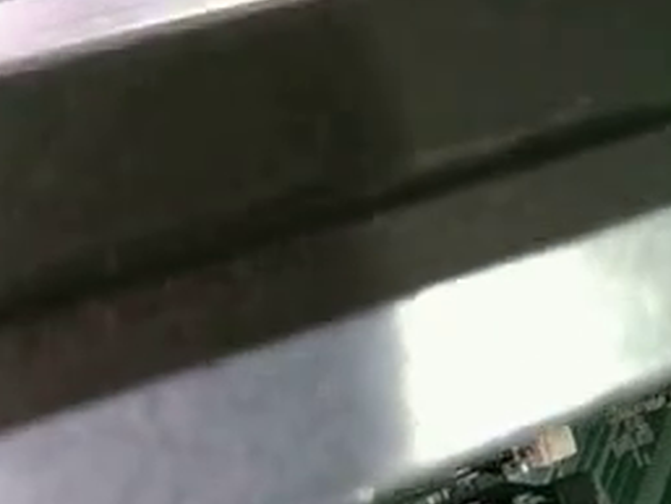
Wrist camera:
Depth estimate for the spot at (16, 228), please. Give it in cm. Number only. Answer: 3.4
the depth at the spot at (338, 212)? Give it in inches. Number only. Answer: 1.5
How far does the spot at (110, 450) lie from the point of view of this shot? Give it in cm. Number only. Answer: 3.5
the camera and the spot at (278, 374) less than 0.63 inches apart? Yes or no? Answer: No
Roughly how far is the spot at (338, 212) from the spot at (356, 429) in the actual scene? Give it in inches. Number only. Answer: 0.3
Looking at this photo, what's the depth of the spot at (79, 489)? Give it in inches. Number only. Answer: 1.4
